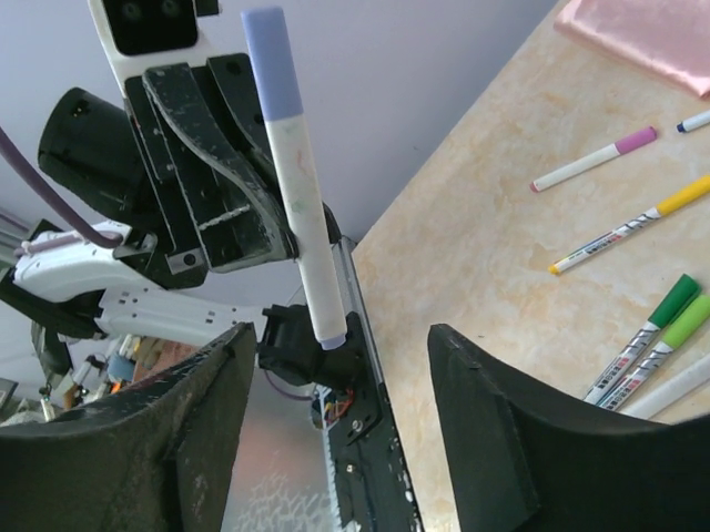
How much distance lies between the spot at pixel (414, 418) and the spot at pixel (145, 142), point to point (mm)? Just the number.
395
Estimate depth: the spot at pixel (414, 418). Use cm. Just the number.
48.3
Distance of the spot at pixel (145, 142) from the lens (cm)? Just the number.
20.5
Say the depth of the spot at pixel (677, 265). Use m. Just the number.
0.325
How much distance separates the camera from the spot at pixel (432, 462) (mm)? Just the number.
436
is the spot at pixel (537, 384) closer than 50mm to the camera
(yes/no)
No
